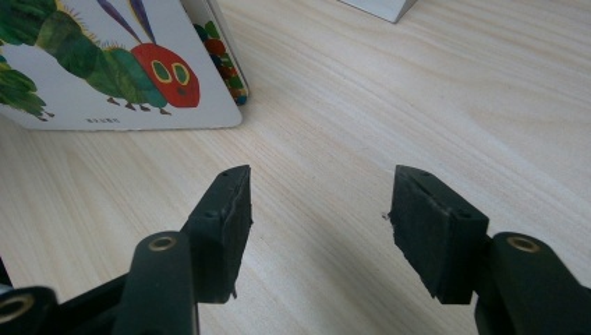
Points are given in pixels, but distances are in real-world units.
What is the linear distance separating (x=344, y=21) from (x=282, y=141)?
9.5 cm

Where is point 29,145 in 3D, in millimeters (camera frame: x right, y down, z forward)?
(-195, -16, 222)

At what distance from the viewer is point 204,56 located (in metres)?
0.142

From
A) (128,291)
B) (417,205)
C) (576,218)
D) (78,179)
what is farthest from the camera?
(78,179)

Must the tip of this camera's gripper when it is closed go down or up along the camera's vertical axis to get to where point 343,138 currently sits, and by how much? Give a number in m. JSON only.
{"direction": "up", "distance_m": 0.022}

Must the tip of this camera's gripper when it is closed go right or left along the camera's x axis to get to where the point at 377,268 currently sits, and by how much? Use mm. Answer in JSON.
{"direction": "right", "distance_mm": 29}

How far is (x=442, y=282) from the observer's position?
0.073 m

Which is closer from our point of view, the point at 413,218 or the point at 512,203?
the point at 413,218

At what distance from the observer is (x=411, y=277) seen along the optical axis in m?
0.134

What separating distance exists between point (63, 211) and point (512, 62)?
280mm

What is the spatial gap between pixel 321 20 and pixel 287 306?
0.179 metres

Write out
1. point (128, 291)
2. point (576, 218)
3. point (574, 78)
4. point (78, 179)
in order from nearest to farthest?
point (128, 291) < point (576, 218) < point (574, 78) < point (78, 179)

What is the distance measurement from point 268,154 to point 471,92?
11.6cm

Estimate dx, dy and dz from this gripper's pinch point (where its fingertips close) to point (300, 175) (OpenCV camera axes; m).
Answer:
(-0.006, -0.002, 0.053)

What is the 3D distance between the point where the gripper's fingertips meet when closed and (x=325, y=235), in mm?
46

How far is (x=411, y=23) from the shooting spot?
18.9 centimetres

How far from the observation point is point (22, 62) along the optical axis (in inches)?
6.39

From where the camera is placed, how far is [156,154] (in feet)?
0.631

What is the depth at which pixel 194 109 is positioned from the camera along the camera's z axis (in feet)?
0.575

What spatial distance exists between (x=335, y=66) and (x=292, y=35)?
0.042m

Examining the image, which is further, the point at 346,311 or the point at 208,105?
the point at 208,105

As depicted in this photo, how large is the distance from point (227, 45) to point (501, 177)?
0.482 feet

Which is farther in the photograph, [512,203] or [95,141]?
[95,141]

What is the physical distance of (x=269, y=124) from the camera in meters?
0.182

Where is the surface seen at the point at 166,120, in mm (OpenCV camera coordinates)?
(-80, -29, 188)

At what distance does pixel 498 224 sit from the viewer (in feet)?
0.442

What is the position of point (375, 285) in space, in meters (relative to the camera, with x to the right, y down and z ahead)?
(0.036, 0.053, 0.136)
